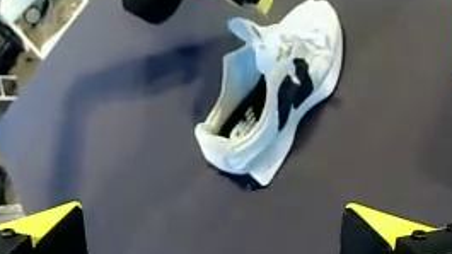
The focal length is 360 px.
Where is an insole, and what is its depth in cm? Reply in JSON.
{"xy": [246, 113], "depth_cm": 48.7}
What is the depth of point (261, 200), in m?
0.46
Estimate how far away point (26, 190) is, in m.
0.74
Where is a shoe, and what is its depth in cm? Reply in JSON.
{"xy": [287, 65], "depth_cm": 44.6}
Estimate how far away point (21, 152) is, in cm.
83.5
